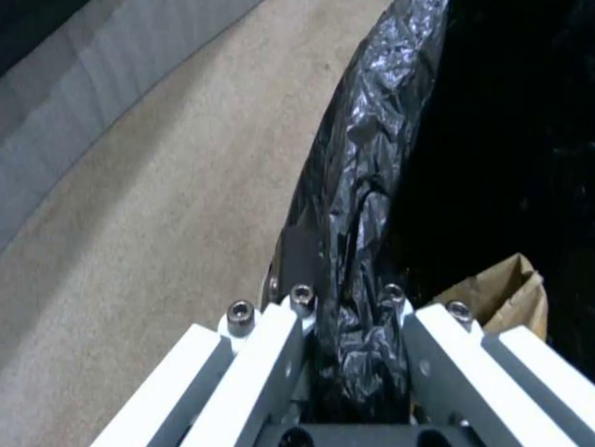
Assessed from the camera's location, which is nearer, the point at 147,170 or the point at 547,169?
the point at 547,169

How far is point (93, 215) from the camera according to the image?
19.05 inches

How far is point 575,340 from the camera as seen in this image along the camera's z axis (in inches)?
7.87

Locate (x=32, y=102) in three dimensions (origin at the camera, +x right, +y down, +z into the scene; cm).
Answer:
(-36.0, -12.3, 41.7)

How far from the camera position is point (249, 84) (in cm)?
63.0

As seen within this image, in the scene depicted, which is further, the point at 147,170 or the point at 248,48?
the point at 248,48

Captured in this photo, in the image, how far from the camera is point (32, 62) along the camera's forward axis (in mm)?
397

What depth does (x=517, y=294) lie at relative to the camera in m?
0.204

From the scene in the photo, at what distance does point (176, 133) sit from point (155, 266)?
0.198 m

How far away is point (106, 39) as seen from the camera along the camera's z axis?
1.550 ft

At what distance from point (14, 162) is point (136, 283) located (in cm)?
20.5

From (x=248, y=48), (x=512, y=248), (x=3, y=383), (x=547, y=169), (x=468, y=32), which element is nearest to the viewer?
(x=468, y=32)

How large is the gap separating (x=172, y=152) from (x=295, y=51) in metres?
0.324

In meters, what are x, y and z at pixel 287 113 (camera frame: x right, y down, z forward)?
(-0.019, -0.163, 0.610)

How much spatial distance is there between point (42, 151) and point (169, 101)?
21.2 centimetres

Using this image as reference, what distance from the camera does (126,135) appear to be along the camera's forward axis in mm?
549

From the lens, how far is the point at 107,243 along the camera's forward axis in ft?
1.534

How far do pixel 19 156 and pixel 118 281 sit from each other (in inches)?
7.30

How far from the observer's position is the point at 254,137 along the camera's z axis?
22.75 inches

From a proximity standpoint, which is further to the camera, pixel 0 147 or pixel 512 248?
pixel 0 147

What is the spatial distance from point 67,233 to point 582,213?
1.963 feet

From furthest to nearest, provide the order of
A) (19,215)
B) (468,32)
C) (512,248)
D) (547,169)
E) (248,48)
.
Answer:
(248,48)
(19,215)
(512,248)
(547,169)
(468,32)

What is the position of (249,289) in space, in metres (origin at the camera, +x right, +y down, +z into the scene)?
(-0.071, 0.074, 0.462)
